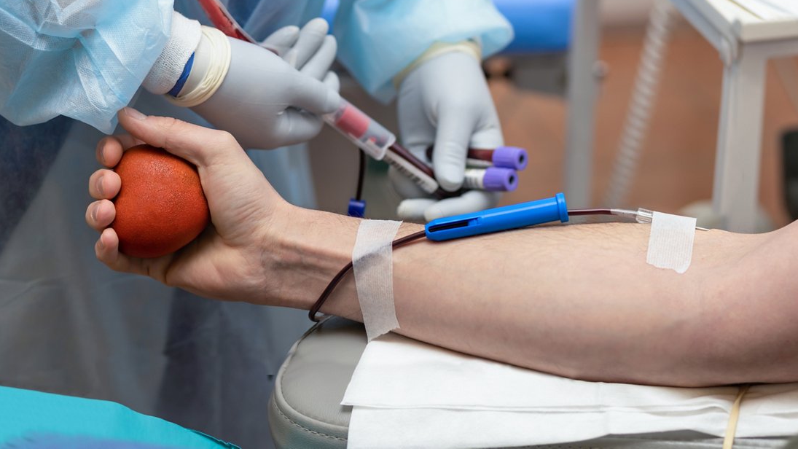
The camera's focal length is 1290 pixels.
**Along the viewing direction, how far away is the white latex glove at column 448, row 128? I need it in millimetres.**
Roughly 882mm.

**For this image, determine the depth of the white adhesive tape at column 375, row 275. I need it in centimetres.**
Roughly 77.6cm.

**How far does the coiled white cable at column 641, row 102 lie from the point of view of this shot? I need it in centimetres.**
Roughly 156.2cm.

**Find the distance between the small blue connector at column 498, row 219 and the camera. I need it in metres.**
Roughly 0.769m.

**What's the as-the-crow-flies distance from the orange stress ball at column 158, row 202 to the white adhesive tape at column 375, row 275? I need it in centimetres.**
Roughly 13.5cm.

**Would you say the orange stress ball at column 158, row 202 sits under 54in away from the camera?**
Yes.

